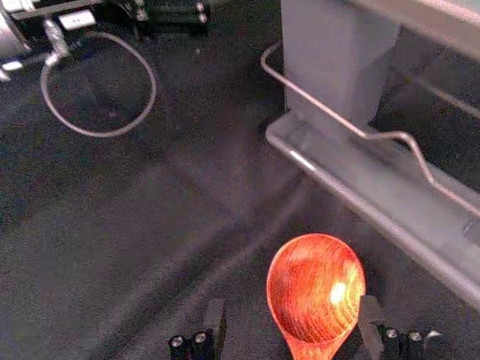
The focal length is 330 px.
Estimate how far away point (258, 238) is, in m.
0.25
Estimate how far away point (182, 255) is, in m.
0.25
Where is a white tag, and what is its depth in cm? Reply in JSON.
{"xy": [77, 19], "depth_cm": 23.6}
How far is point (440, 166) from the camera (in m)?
0.27
